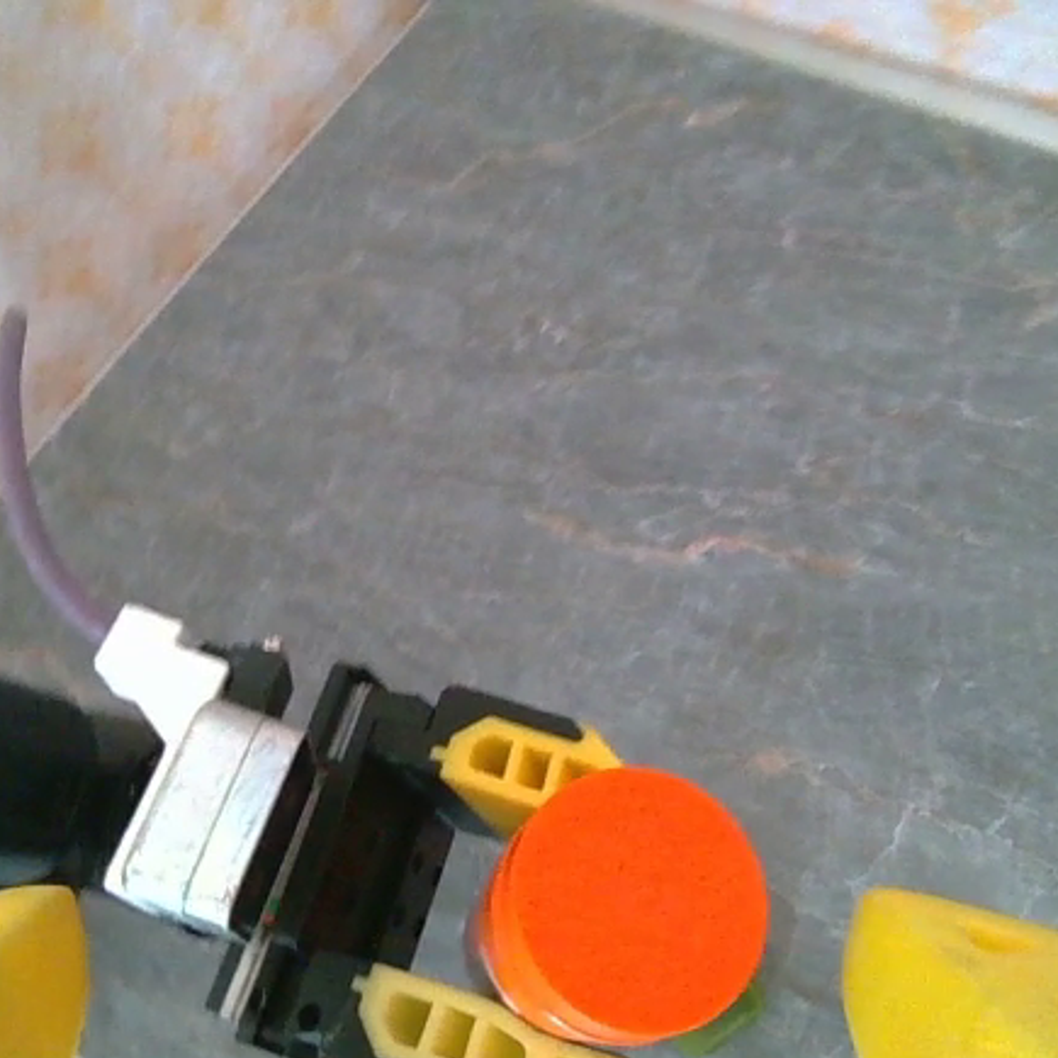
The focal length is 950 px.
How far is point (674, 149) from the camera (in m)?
0.585
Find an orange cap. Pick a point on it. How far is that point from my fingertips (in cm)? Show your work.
Where the fingertips would meet: pixel (468, 933), depth ≈ 9.3 cm
Orange cap: pixel (626, 905), depth ≈ 18.0 cm
Forward = object depth − fingertip depth = 18.0 − 9.3 = 8.7 cm
Right of the fingertips ≈ 3.0 cm
Down from the fingertips ≈ 2.8 cm
Straight-line distance = √(forward² + right² + down²) = √(8.7² + 3.0² + 2.8²) = 9.6 cm
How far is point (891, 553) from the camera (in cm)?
44.8
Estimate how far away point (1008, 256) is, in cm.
48.0
